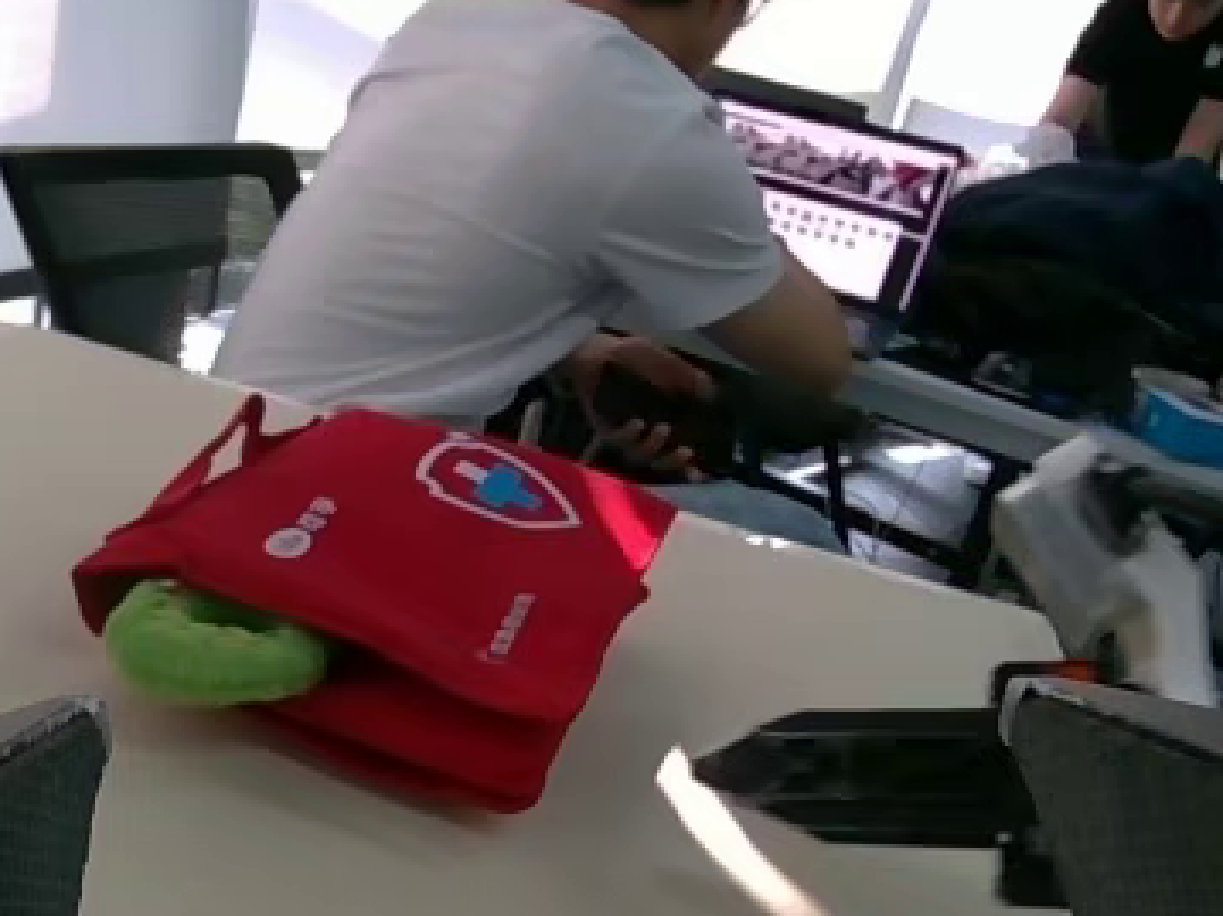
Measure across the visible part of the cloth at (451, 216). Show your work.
Physical span: about 28.8 cm
Edge pixels: (331, 148), (654, 332)
Span in pixels = sqrt((654 - 331)^2 + (332 - 148)^2) = 372 px
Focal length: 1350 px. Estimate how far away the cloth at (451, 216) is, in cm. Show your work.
Distance from the camera = focal length * physical span / span in pixels = 1350 * 28.8 / 372 = 104.5 cm
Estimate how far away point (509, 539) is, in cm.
44.3
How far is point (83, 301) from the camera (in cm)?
110.1
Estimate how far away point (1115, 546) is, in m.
0.285
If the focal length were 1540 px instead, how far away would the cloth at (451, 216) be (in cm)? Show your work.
Distance from the camera = focal length * physical span / span in pixels = 1540 * 28.8 / 372 = 119.2 cm
